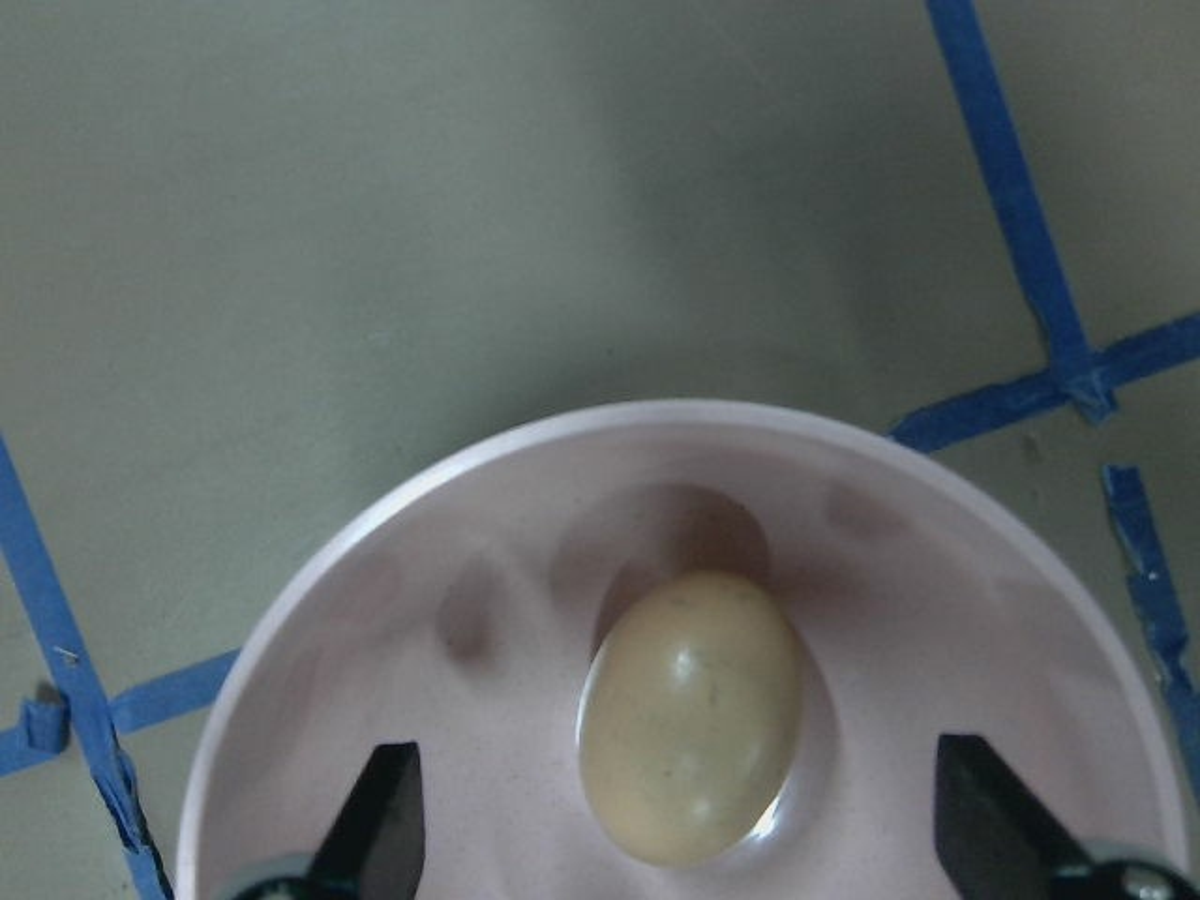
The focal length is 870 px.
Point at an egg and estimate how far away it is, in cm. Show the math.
Position in the image: (689, 704)
Endpoints: (578, 719), (799, 719)
Size in pixels = 799 - 578 = 221 px
Physical size ≈ 4.3 cm
Depth = focal length * physical size / size in pixels = 870 * 4.3 / 221 = 16.9 cm
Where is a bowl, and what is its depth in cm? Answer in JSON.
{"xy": [443, 627], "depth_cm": 18.2}
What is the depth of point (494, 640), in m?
0.19
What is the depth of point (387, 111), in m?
0.19
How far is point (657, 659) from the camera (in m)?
0.16
